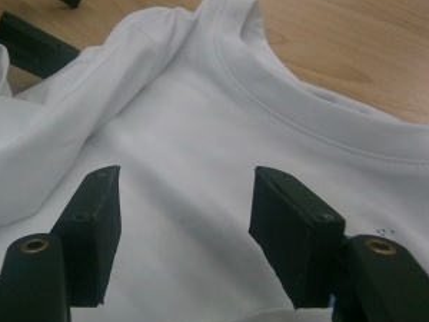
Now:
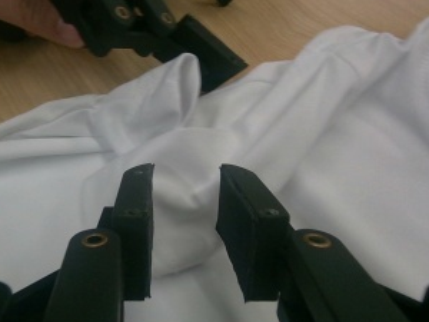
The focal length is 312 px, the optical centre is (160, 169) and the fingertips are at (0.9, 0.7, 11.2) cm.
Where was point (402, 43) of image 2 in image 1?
[191, 14]
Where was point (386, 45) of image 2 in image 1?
[179, 17]
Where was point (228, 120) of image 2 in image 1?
[57, 97]
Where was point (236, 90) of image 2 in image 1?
[64, 72]
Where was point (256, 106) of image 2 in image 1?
[78, 82]
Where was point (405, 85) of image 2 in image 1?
[200, 46]
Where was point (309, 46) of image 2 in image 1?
[118, 26]
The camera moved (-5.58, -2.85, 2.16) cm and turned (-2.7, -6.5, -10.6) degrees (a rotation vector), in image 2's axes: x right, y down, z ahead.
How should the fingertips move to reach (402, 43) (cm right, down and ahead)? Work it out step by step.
Match in image 1: (191, 14)
Lens distortion: small
Corrected for the turn = (191, 14) rotated by (2.7, 6.5, 10.6) degrees = (259, 4)
Parallax in x = 259 - 402 = -143 px
Pixels from centre = 259 - 160 = 99 px
Depth = (focal length × move right - pixels from centre × move ahead) / parallax = (312 × (-5.58) - 99 × 2.16) / (-143) = (-1740.96 - 213.84) / (-143) = -1954.8 / (-143) = 13.7 cm
Right of the camera ≈ 10.8 cm
Down from the camera ≈ -5.6 cm
Offset = (right, down, depth) - fingertips = (10.8, -5.6, 13.7) - (0.9, 0.7, 11.2) = (9.9, -6.3, 2.5) cm
Between the fingers? no
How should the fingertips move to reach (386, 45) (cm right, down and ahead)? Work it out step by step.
Match in image 1: (179, 17)
Lens distortion: small
Corrected for the turn = (179, 17) rotated by (2.7, 6.5, 10.6) degrees = (246, 5)
Parallax in x = 246 - 386 = -140 px
Pixels from centre = 246 - 160 = 86 px
Depth = (focal length × move right - pixels from centre × move ahead) / parallax = (312 × (-5.58) - 86 × 2.16) / (-140) = (-1740.96 - 185.76) / (-140) = -1926.72 / (-140) = 13.8 cm
Right of the camera ≈ 10.1 cm
Down from the camera ≈ -5.6 cm
Offset = (right, down, depth) - fingertips = (10.1, -5.6, 13.8) - (0.9, 0.7, 11.2) = (9.2, -6.3, 2.6) cm
Between the fingers? no
